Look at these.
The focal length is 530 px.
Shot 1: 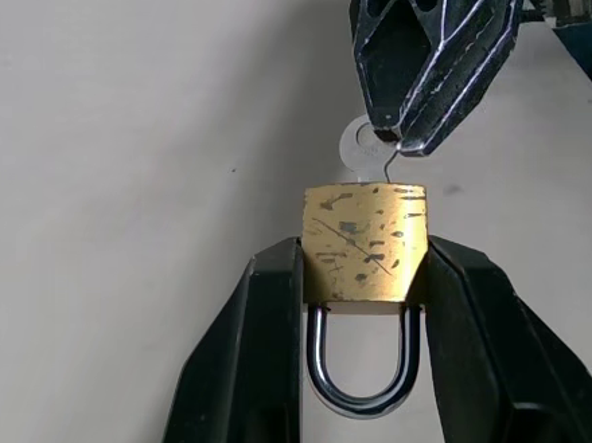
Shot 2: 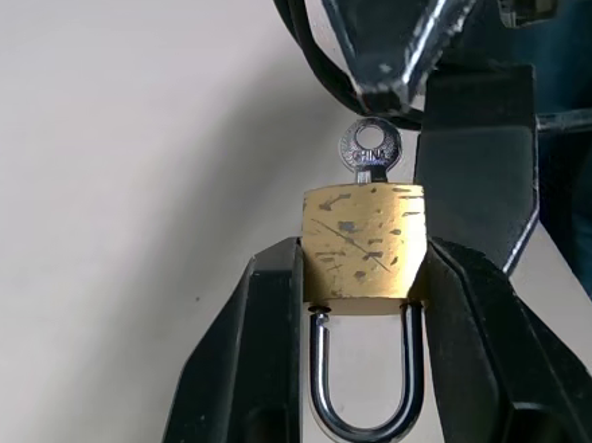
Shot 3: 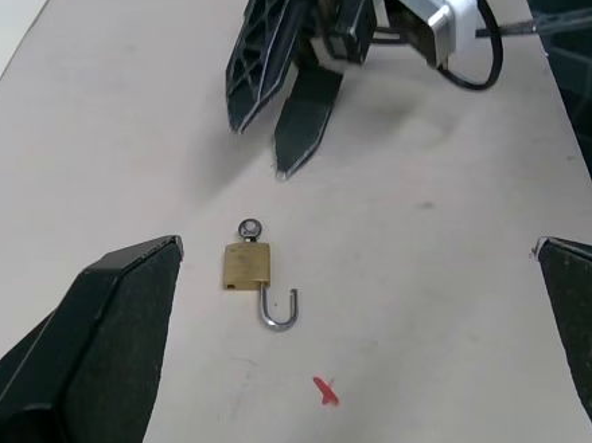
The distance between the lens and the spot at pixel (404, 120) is 28.7 cm.
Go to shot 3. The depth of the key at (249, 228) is 24.8 cm.
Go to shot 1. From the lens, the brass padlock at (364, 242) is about 9.1 cm away.
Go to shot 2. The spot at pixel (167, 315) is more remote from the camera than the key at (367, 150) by 9.3 cm.
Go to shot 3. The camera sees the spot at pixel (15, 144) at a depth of 27.5 cm.
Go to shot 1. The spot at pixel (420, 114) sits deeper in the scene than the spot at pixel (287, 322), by 2.1 cm.
